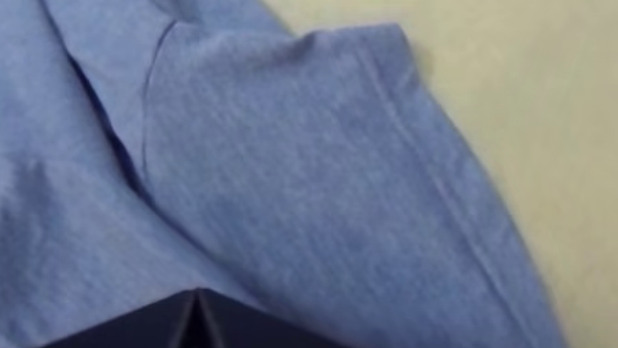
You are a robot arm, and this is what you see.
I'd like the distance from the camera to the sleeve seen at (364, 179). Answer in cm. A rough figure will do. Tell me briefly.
Seen from the camera, the sleeve seen at (364, 179) lies at a depth of 16 centimetres.
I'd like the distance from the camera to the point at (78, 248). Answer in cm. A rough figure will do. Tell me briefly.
Seen from the camera, the point at (78, 248) lies at a depth of 14 centimetres.
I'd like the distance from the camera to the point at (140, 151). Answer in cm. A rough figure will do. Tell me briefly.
Seen from the camera, the point at (140, 151) lies at a depth of 15 centimetres.
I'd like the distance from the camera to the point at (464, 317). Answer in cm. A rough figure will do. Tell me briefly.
Seen from the camera, the point at (464, 317) lies at a depth of 16 centimetres.
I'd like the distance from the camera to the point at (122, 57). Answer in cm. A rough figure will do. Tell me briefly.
Seen from the camera, the point at (122, 57) lies at a depth of 16 centimetres.
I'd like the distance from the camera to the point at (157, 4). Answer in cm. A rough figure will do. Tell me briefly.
Seen from the camera, the point at (157, 4) lies at a depth of 17 centimetres.
